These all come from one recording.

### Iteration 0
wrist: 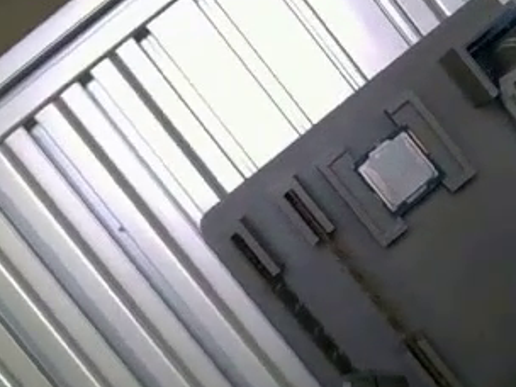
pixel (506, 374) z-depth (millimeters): 357

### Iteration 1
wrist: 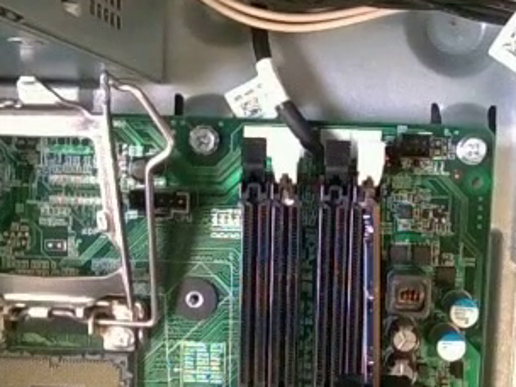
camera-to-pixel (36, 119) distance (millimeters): 162
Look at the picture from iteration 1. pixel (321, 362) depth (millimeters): 171
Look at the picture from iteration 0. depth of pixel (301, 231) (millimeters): 361
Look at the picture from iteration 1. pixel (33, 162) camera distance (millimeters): 188
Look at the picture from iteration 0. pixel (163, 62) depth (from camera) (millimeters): 382
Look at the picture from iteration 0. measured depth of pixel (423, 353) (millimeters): 350
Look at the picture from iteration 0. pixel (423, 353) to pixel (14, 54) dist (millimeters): 275
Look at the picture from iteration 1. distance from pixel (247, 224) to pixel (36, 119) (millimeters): 57
